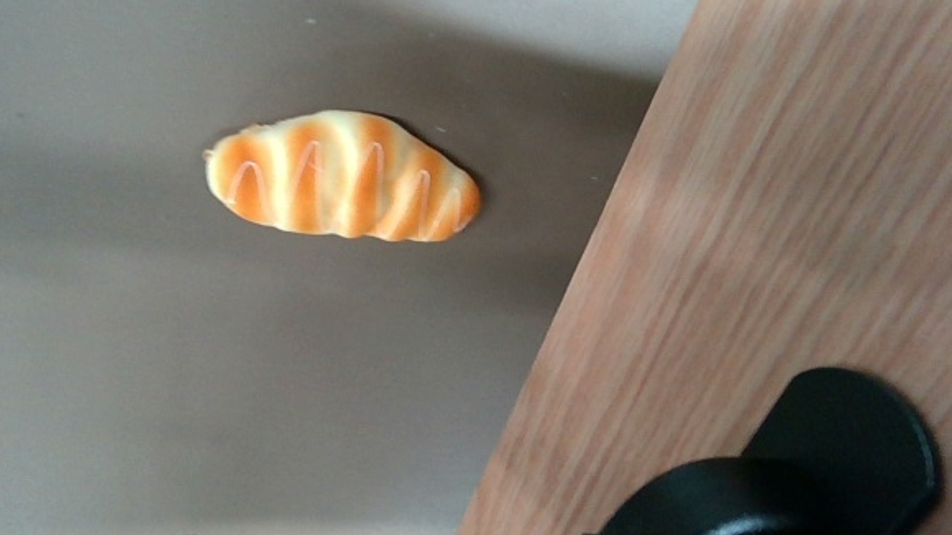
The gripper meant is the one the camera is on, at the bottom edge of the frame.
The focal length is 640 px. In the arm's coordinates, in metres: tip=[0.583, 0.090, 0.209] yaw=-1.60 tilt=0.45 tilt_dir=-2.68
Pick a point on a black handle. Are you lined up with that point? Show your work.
Black handle: at (823, 463)
Going straight down, the gripper lands at: (322, 229)
Gap right in the image ≈ 0.067 m
Gap up in the image ≈ 0.053 m (measured in the arm's xy plane; from this camera angle, the point appears below the landing spot)
Image right, in the arm's axes = (cos(yaw), sin(yaw)) = (cos(-1.60), sin(-1.60)) = (-0.029, -1.000)
Image up, in the arm's axes = (-sin(yaw), cos(yaw)) = (1.000, -0.029)
Move = gap right × image right + gap up × image up = 0.067 × (-0.029, -1.000) + 0.053 × (1.000, -0.029) = (0.051, -0.069) m
New position = tip + move = (0.583, 0.090) + (0.051, -0.069) = (0.634, 0.021) m
Distance to move = √(0.051² + (-0.069)²) = 0.086 m
Lined up (within 0.02 m)? 0.086 ≥ 0.02, so no
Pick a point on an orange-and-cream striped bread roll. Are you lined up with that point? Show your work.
Orange-and-cream striped bread roll: at (340, 178)
Going straight down, the gripper lands at: (322, 229)
Gap right in the image ≈ 0.010 m
Gap up in the image ≈ 0.027 m
Image right, in the arm's axes = (cos(yaw), sin(yaw)) = (cos(-1.60), sin(-1.60)) = (-0.029, -1.000)
Image up, in the arm's axes = (-sin(yaw), cos(yaw)) = (1.000, -0.029)
Move = gap right × image right + gap up × image up = 0.010 × (-0.029, -1.000) + 0.027 × (1.000, -0.029) = (0.027, -0.011) m
New position = tip + move = (0.583, 0.090) + (0.027, -0.011) = (0.610, 0.079) m
Distance to move = √(0.027² + (-0.011)²) = 0.029 m
Lined up (within 0.02 m)? 0.029 ≥ 0.02, so no
